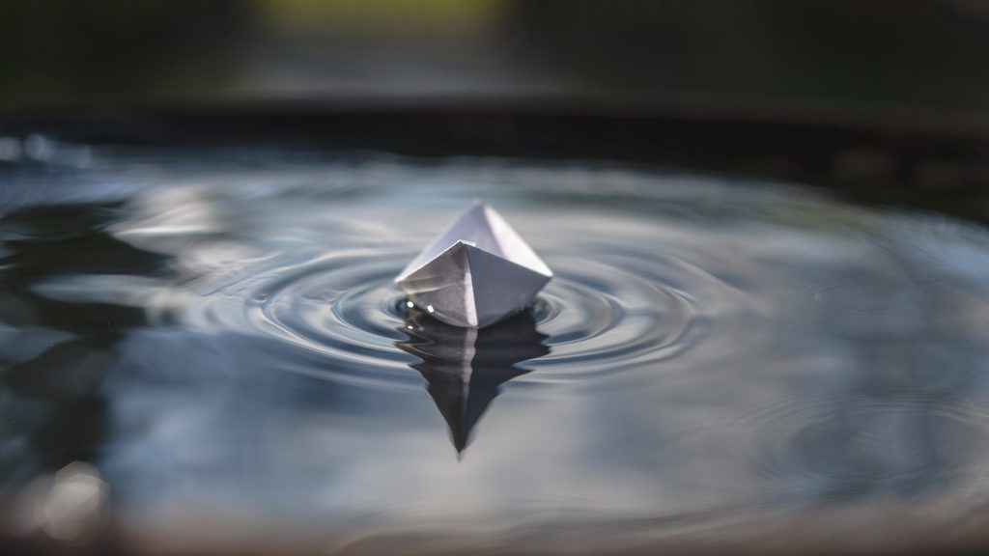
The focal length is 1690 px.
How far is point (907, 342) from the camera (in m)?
0.623
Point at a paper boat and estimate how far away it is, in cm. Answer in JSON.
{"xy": [476, 272], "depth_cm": 59.2}
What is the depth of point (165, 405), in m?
0.546
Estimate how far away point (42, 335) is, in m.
0.609
